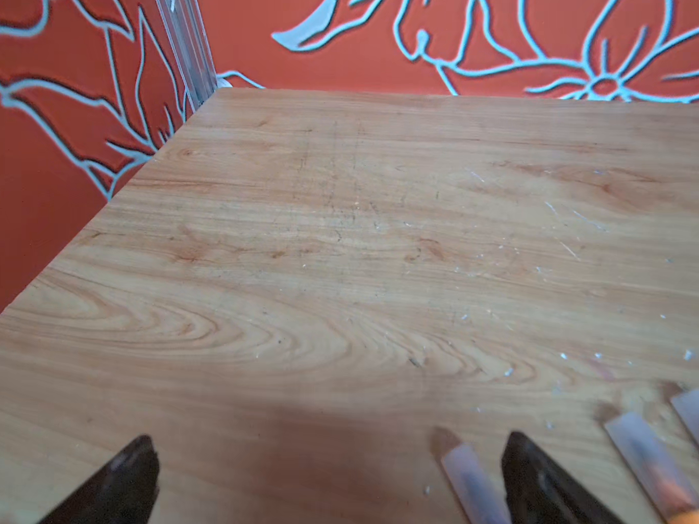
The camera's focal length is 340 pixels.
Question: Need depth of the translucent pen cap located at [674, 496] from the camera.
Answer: I'd estimate 13.9 cm.

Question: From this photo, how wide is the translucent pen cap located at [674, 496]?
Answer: roughly 1.7 cm

